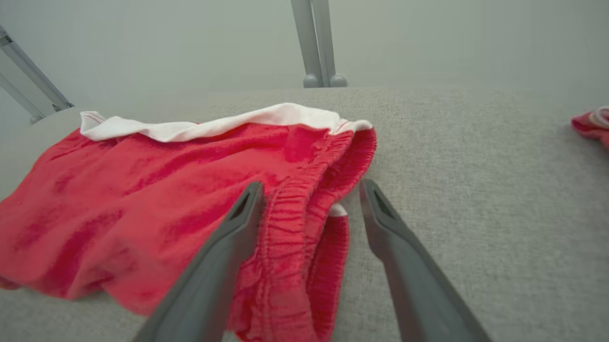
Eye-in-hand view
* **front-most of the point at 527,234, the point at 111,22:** the point at 527,234
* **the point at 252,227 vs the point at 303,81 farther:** the point at 303,81
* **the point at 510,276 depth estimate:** 4.2 in
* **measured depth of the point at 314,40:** 20.8 in
